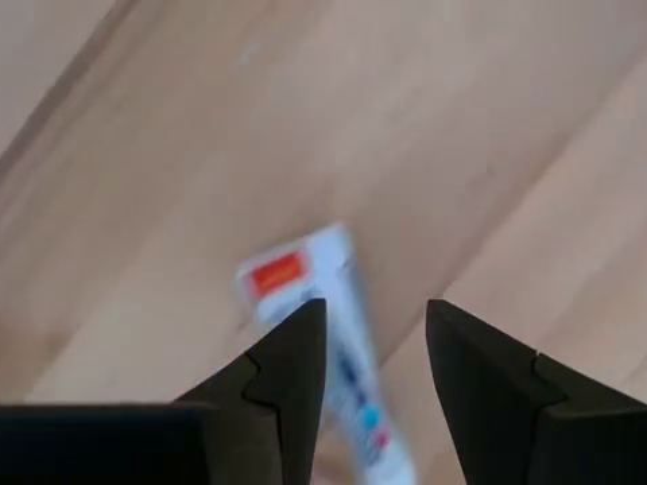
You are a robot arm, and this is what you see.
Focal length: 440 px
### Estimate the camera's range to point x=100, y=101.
Approx. 5.1 inches.

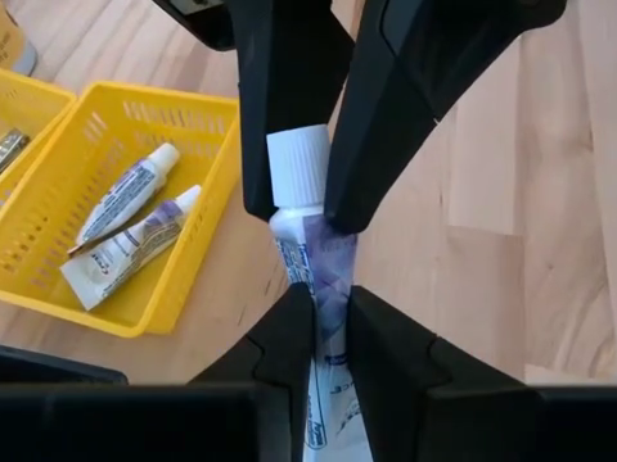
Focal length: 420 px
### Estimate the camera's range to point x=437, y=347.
Approx. 2.8 inches.

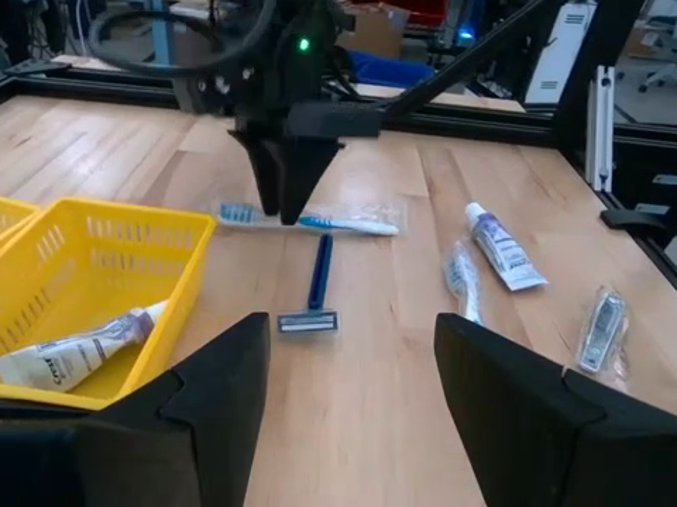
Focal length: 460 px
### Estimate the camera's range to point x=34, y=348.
Approx. 9.3 inches.

